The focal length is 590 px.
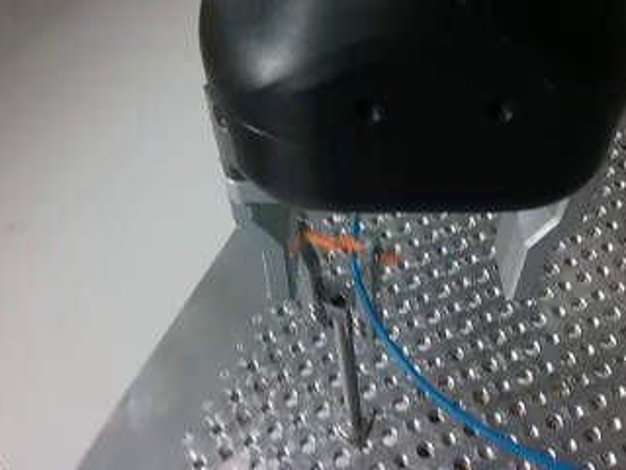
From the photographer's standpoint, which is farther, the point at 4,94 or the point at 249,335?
the point at 4,94

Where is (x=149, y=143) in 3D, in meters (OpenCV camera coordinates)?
(-0.424, -0.237, 1.593)

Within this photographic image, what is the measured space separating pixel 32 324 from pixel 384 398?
3.592ft

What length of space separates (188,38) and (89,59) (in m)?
0.301

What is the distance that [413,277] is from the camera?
0.382 metres

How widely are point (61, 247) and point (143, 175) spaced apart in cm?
26.7

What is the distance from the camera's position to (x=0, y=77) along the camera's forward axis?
5.999 ft

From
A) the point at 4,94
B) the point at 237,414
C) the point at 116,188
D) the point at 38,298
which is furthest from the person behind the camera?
the point at 4,94

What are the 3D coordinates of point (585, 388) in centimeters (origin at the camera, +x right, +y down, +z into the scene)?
(15.3, 8.6, 32.3)

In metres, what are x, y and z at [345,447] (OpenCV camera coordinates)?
(0.017, 0.115, 0.319)

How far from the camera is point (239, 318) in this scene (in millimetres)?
378

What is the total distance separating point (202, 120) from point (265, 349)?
1.352 m

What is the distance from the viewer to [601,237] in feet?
1.266

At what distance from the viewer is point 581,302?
359 millimetres

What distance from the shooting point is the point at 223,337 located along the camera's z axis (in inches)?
14.55

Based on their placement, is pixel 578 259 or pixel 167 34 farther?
pixel 167 34

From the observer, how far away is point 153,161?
5.078ft

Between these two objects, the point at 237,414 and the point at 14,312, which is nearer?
the point at 237,414

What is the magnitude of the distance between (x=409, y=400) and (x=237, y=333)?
11.3 centimetres

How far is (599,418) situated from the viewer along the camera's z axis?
1.024ft

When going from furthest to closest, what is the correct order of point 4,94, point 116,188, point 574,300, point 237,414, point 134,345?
1. point 4,94
2. point 116,188
3. point 134,345
4. point 574,300
5. point 237,414

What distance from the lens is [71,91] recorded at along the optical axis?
1.760 metres

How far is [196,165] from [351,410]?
1.293 metres
